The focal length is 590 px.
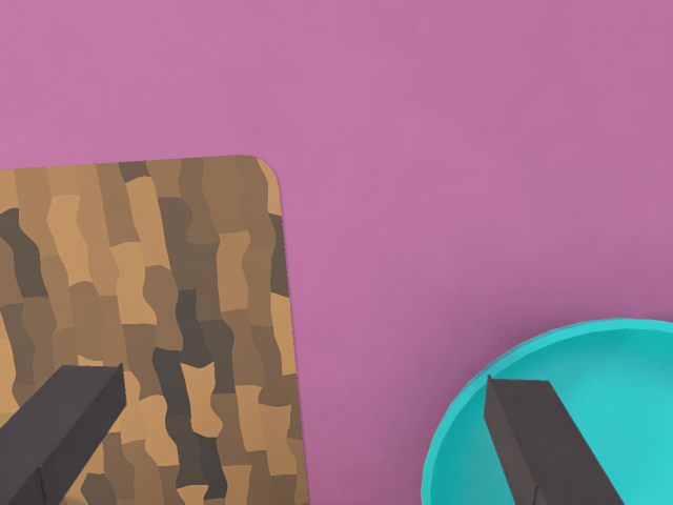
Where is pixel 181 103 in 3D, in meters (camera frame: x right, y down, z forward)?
(-0.048, -0.046, 0.181)

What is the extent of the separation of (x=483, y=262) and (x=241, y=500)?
0.129 metres

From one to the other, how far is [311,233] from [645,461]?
148 millimetres

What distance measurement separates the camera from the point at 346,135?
0.603 ft

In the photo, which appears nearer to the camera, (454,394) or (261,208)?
(261,208)

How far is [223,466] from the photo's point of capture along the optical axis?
221mm

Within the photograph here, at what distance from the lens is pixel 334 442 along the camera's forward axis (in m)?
0.218

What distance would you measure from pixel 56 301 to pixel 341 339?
0.099 metres

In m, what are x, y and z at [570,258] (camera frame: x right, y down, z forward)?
(0.078, 0.002, 0.195)

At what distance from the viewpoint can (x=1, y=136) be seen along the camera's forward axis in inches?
7.28

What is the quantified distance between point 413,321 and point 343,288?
27mm

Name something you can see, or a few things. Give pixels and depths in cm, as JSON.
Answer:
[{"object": "bowl", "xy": [597, 396], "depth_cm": 20.6}]

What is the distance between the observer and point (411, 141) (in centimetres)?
18.4

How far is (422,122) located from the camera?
182 millimetres

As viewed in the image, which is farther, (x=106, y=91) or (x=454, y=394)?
(x=454, y=394)

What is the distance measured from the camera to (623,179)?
18.7 cm

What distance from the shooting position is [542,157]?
0.608 ft
